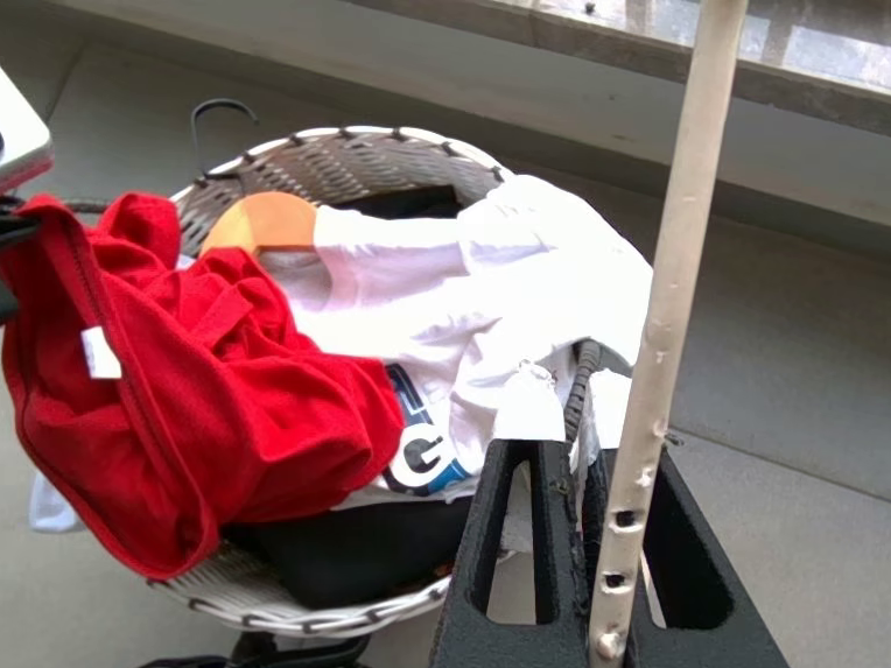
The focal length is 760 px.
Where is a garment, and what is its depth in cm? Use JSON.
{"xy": [246, 427], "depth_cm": 41.9}
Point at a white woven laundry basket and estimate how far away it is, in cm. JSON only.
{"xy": [329, 164], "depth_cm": 56.2}
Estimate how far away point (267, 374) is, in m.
0.436
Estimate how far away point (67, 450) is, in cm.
42.4
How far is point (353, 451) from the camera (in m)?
0.441
